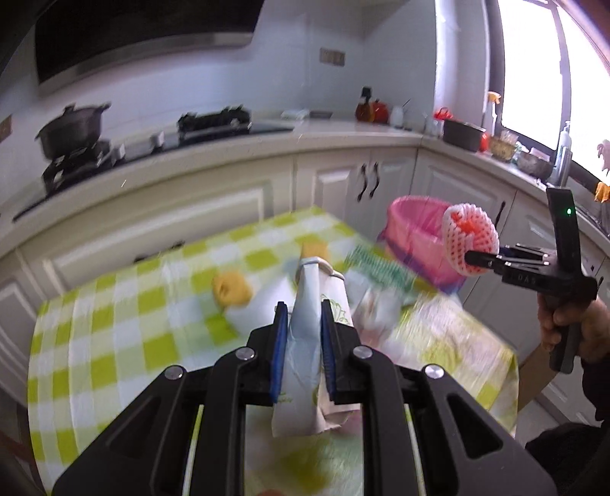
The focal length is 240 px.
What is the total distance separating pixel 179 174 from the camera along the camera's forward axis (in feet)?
1.352

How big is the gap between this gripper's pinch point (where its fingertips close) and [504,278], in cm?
22.3

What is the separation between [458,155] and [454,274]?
1.747 feet

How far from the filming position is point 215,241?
0.496 metres

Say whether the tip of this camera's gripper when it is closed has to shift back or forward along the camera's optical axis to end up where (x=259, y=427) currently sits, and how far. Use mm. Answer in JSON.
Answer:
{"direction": "forward", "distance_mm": 76}

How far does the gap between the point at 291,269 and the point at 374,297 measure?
0.227 m

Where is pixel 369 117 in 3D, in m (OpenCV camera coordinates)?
(0.317, -0.644, 0.974)

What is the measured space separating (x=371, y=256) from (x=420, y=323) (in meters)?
0.139

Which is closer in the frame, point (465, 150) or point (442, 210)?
point (442, 210)

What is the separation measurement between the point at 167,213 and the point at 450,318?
1.939ft

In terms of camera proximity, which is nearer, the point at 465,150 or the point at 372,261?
the point at 372,261

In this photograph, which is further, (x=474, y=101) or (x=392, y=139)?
(x=474, y=101)

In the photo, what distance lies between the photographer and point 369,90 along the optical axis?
89.9 centimetres

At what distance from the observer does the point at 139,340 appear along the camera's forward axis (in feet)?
0.913

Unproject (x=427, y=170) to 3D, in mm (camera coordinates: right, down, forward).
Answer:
(510, -334, 835)

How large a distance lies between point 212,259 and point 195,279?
0.205ft

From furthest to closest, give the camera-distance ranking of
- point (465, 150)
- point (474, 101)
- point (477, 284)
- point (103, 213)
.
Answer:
point (474, 101), point (477, 284), point (465, 150), point (103, 213)

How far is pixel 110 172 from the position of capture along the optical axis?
1.057 ft

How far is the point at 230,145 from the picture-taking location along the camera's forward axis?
42.3 cm

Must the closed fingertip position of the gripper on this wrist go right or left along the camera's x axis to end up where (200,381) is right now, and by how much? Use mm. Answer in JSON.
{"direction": "left", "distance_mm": 36}

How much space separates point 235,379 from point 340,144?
0.618m

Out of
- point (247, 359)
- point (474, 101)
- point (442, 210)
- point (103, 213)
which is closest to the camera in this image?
point (247, 359)

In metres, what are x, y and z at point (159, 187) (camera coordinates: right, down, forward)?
(-0.292, -0.129, 0.401)

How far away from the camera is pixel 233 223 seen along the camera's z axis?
1.819ft

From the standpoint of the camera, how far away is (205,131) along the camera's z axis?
1.838 ft

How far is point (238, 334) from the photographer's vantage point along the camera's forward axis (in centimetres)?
31.1

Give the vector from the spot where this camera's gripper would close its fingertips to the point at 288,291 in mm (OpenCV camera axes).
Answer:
(-22, 21, 192)
